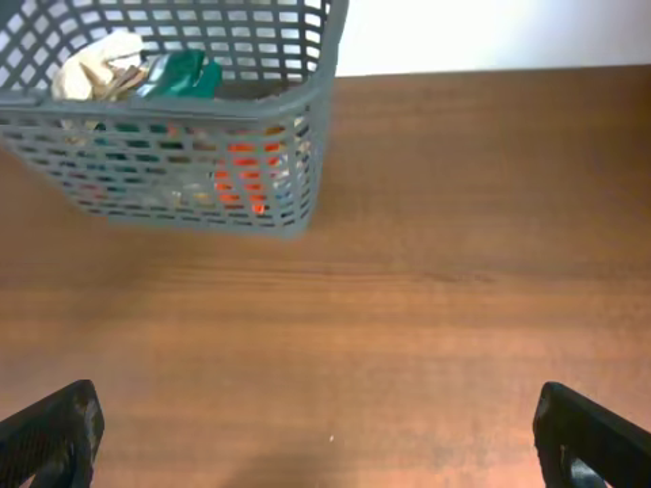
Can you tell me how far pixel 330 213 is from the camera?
0.650 m

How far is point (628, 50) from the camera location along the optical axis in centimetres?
76.2

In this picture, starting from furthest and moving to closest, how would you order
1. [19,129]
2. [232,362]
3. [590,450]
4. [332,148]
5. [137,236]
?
[332,148] > [137,236] > [232,362] > [19,129] > [590,450]

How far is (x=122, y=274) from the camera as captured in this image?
0.615 m

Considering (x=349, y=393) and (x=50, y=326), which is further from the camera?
(x=50, y=326)

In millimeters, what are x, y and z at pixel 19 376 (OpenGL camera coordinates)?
(-387, -167, -546)

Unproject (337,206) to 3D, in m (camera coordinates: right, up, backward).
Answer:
(0.017, 0.055, -0.656)

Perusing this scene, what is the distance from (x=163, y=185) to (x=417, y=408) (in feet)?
1.285

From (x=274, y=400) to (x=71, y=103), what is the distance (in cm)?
37.5

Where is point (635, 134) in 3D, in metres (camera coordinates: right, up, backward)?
(0.492, 0.173, -0.699)

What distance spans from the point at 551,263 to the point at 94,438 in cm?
60.6

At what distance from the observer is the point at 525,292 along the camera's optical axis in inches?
22.38

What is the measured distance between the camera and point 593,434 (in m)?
0.076

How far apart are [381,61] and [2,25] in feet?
1.839

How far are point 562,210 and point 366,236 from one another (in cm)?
28.2

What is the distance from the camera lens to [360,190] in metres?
0.668

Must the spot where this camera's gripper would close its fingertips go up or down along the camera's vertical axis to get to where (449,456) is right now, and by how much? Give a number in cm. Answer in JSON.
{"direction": "down", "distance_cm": 19.4}

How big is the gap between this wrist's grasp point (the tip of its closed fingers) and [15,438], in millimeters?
54

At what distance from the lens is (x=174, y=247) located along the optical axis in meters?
0.634

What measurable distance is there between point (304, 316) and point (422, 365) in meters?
0.157

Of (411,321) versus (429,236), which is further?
(429,236)

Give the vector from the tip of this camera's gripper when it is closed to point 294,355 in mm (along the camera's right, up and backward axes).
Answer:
(-36, -103, -447)

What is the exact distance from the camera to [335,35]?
414 mm

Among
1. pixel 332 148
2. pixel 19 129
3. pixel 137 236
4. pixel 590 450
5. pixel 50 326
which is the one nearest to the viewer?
pixel 590 450

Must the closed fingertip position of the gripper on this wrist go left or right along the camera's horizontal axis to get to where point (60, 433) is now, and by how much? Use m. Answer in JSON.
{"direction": "left", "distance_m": 0.047}

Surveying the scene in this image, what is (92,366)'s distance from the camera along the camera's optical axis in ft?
1.797
